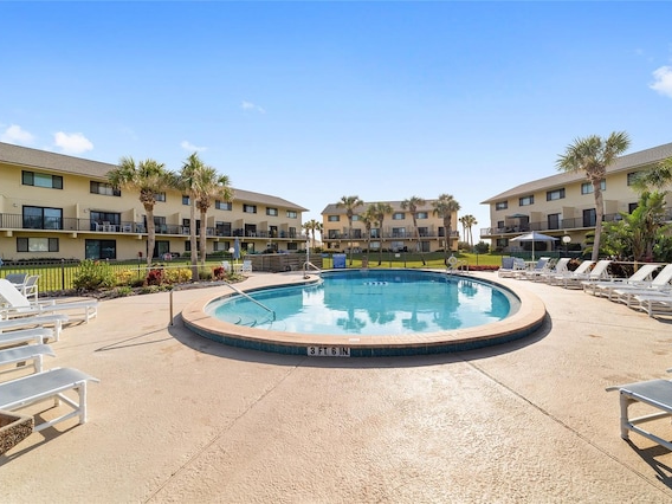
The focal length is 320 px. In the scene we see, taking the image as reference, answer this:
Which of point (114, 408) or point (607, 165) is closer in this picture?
point (114, 408)

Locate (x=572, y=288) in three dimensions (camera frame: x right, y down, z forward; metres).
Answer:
(10.09, 1.55, 13.52)

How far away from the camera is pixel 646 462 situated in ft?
8.37

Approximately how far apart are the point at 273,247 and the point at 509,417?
43.0 metres

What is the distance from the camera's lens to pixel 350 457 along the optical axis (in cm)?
270

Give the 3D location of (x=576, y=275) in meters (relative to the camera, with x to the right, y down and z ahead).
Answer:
(10.56, 1.02, 13.86)

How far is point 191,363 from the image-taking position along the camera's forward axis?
16.7 ft

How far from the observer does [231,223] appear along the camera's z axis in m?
40.4

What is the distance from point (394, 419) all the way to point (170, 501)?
6.68ft

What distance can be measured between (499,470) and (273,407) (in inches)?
89.6

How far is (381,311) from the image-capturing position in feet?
36.6

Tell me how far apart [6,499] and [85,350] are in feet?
13.5

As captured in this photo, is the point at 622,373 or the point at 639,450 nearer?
the point at 639,450

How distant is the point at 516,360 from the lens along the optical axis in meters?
4.98

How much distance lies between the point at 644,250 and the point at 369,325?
616 inches

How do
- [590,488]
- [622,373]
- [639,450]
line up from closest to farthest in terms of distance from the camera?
[590,488] < [639,450] < [622,373]

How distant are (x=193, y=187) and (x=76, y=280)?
24.3 ft

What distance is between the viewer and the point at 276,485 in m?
2.39

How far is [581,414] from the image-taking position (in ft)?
10.8

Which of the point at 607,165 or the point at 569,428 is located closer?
the point at 569,428

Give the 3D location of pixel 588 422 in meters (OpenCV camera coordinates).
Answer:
(2.50, 1.69, 3.12)

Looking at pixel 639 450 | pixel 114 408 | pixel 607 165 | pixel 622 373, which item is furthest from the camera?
pixel 607 165

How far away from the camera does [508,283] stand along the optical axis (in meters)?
14.4
